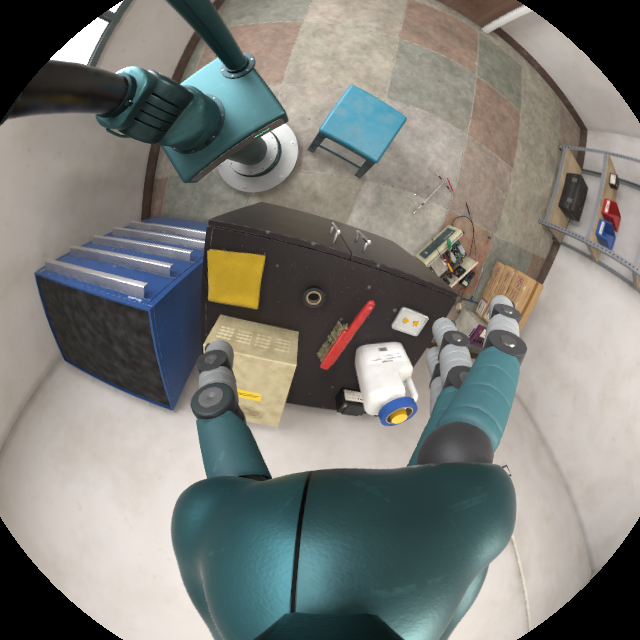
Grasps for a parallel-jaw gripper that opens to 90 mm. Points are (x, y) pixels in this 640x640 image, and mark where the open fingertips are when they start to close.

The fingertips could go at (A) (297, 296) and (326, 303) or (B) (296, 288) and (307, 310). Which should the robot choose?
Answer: A

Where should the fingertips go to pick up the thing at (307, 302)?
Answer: [[298, 295], [327, 294]]

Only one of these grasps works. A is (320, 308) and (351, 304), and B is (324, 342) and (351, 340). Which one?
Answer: B

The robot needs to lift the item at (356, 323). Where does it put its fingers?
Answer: [[330, 334], [350, 343]]

